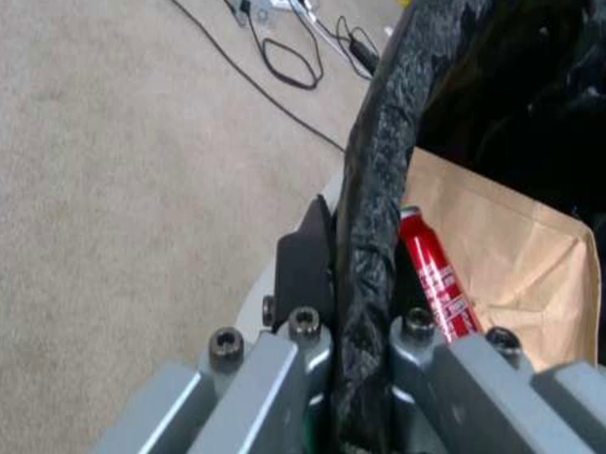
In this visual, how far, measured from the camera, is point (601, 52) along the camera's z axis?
0.164 m

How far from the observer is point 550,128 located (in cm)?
18.6

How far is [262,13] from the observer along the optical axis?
4.210ft

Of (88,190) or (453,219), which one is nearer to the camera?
(453,219)

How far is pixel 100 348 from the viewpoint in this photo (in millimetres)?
499

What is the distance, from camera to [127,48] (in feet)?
2.825

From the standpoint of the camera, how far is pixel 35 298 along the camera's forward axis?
1.611 ft

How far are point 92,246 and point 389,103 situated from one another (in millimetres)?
572

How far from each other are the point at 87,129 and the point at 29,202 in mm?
162

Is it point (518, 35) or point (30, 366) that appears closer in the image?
point (518, 35)

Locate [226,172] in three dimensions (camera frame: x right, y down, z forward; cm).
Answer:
(-15.7, -8.4, 80.5)

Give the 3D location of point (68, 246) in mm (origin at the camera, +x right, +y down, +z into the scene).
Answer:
(-331, 21, 549)

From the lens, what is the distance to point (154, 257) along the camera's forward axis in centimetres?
61.1

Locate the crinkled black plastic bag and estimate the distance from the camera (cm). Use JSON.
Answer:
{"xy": [367, 204], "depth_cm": 9.9}

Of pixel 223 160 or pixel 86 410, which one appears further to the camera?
pixel 223 160

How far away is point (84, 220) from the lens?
1.910 feet

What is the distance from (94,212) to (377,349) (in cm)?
61.3

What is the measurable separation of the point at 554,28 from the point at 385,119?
0.348ft
